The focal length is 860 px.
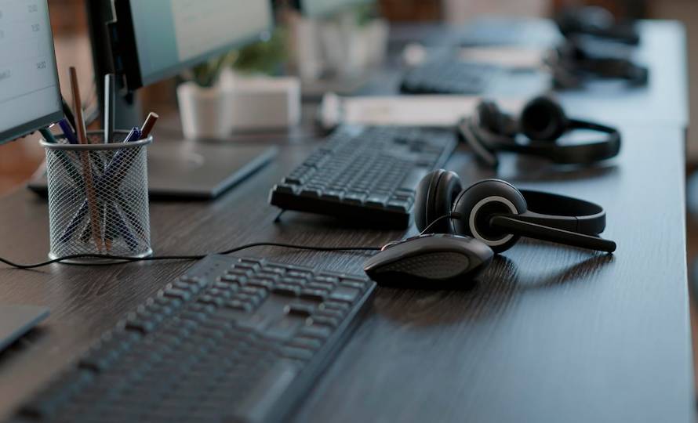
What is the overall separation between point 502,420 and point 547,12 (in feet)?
11.5

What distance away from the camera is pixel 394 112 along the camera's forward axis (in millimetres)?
1552

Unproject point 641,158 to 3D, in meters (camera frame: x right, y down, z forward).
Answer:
(0.42, -0.08, 1.24)

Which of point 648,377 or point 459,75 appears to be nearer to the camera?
point 648,377

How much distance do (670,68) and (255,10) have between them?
1.05 m

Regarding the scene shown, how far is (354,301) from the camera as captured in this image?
28.0 inches

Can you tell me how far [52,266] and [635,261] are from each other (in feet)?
1.88

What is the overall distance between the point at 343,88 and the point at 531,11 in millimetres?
1668

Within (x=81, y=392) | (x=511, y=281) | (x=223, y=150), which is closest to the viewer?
(x=81, y=392)

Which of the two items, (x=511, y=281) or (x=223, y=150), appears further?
(x=223, y=150)

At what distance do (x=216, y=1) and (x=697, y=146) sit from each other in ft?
9.95

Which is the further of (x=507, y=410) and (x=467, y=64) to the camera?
(x=467, y=64)

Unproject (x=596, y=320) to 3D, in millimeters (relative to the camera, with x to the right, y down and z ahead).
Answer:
(202, 89, 707)

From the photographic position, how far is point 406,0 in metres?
3.93

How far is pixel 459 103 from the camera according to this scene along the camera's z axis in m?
1.62

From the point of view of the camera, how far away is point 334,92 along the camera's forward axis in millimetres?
1842

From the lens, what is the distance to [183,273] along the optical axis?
32.5 inches

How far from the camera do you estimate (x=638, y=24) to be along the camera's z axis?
2.71m

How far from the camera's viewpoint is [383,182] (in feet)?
3.45

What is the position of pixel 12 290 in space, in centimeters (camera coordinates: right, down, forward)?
(-31, 7, 80)

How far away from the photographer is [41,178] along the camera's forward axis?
1137mm

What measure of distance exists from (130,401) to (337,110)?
105 cm

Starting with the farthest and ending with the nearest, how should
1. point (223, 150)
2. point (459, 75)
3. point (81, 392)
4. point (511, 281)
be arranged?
point (459, 75)
point (223, 150)
point (511, 281)
point (81, 392)
